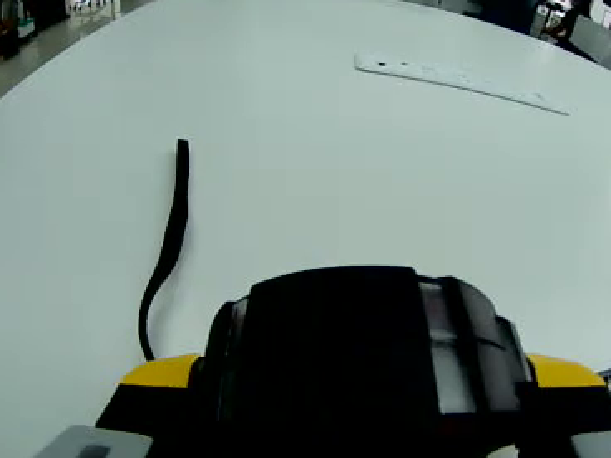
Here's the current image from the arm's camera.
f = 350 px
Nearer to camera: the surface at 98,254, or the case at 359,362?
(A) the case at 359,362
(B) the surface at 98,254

A

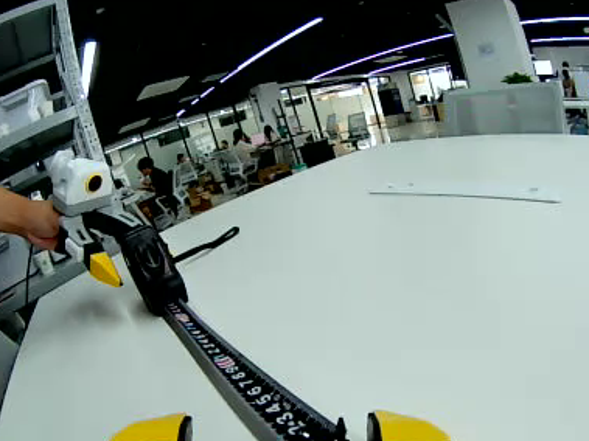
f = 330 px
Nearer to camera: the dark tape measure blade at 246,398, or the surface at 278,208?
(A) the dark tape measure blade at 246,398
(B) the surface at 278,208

A

